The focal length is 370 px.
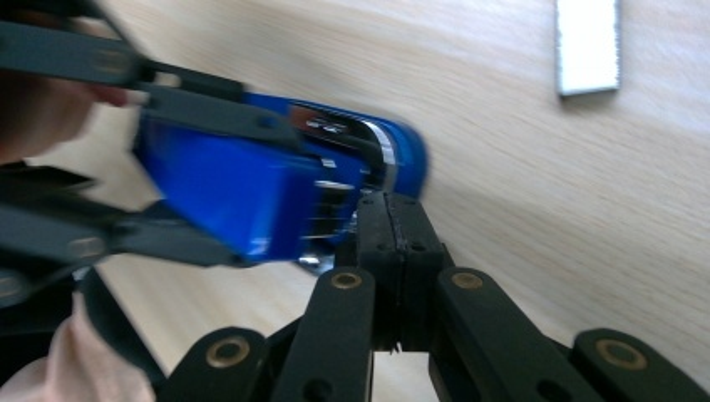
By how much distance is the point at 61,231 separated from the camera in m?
0.09

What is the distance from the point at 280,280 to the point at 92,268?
0.18 m

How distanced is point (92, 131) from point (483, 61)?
10.25 inches

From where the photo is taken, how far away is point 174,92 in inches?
3.31

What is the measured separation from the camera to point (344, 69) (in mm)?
136

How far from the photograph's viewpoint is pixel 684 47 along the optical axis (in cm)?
8.4

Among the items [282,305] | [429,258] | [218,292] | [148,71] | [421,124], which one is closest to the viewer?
[429,258]

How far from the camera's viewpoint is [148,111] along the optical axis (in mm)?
84

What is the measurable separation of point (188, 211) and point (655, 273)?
0.375 ft

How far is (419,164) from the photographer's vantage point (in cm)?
11.3

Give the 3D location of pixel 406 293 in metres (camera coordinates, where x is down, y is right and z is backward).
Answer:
(0.017, 0.009, -0.065)

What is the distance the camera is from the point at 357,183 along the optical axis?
10.6 centimetres

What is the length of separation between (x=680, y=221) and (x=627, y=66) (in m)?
0.04

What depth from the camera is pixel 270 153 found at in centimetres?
8.3

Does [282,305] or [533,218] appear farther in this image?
[282,305]

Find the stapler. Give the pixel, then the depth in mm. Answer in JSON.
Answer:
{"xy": [233, 183], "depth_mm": 83}

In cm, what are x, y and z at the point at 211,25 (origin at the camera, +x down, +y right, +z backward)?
(-8.8, -7.1, -18.1)

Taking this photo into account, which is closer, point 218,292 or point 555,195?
point 555,195
